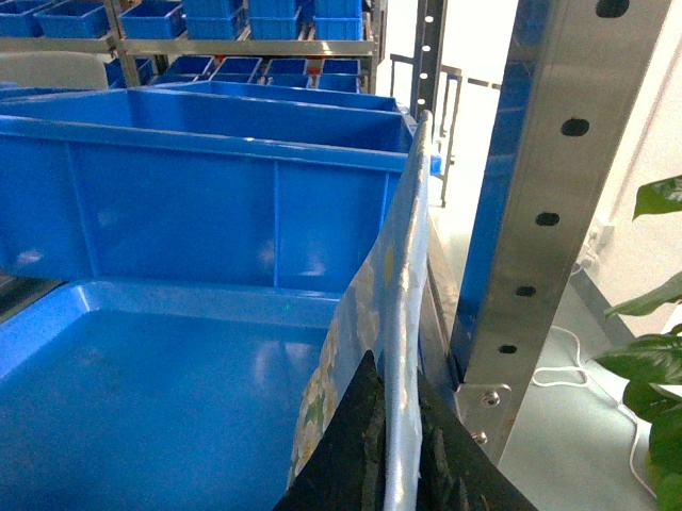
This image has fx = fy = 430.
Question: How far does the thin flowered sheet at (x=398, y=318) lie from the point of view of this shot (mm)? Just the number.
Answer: 90

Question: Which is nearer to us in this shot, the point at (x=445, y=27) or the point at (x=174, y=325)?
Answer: point at (x=174, y=325)

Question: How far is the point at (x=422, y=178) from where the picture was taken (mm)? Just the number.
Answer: 119

